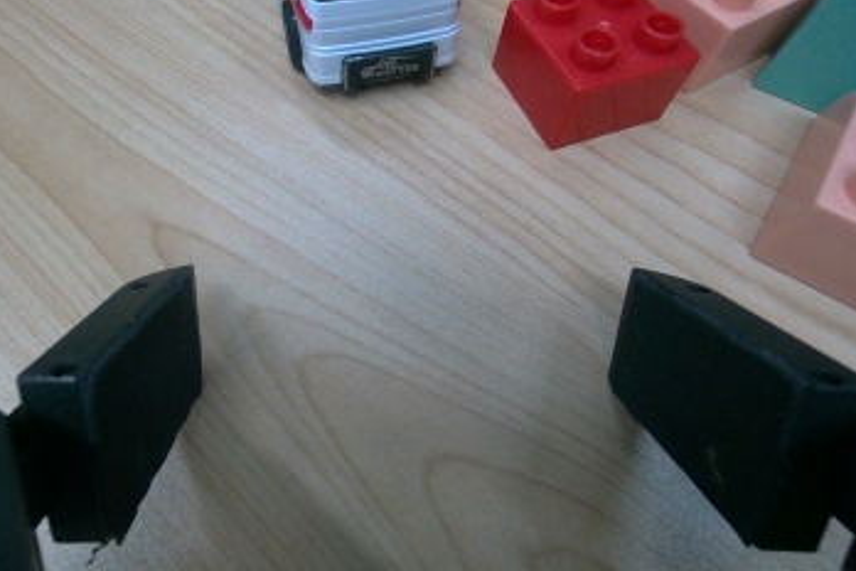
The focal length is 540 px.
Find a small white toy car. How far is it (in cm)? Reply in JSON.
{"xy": [370, 28], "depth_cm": 12.1}
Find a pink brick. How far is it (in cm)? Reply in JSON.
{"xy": [815, 237], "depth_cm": 10.4}
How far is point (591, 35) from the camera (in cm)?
11.6
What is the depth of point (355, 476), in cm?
9.4
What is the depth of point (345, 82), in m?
0.127
